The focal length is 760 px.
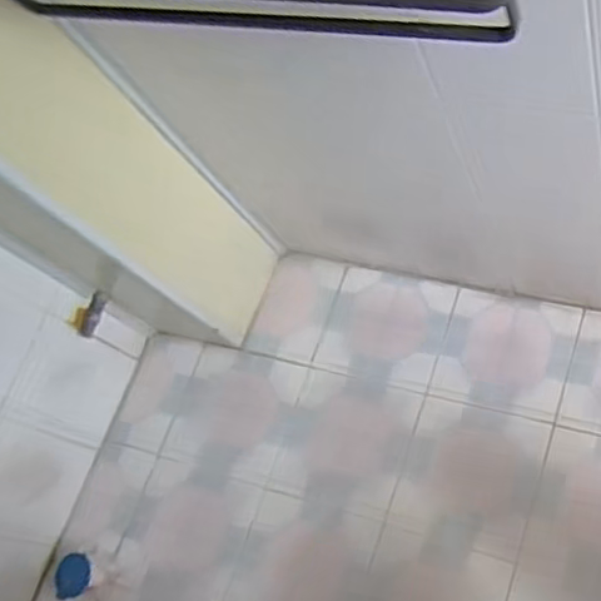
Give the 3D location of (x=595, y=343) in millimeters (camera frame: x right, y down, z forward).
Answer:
(550, 80, 1343)

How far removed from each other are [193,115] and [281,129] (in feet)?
0.54

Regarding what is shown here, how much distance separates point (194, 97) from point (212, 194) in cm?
20.4

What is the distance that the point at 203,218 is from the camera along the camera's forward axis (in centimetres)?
157.2

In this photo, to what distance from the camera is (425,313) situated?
149.5 cm

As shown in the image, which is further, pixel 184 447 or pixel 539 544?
pixel 184 447

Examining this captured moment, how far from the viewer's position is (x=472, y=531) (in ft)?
4.25

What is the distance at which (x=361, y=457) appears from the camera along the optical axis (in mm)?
1433

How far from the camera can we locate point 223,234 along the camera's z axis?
1.59 m

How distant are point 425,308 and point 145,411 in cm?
60.7

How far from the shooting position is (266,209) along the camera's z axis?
1.58 meters

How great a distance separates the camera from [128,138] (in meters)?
1.41

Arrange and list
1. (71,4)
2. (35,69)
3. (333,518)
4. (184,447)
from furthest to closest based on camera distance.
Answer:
1. (184,447)
2. (333,518)
3. (35,69)
4. (71,4)

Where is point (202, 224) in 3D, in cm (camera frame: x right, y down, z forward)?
(-17.9, -14.5, 157.7)

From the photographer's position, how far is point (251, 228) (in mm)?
1606

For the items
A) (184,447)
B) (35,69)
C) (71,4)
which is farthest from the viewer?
(184,447)

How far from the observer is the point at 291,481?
147.7 cm

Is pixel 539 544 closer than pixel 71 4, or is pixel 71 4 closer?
pixel 71 4

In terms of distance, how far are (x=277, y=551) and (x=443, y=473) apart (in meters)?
0.34

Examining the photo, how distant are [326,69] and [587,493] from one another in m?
0.90

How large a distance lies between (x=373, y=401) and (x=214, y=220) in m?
0.48

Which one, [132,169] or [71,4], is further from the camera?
[132,169]

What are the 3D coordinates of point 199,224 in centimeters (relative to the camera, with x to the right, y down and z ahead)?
(-18.4, -14.5, 157.6)
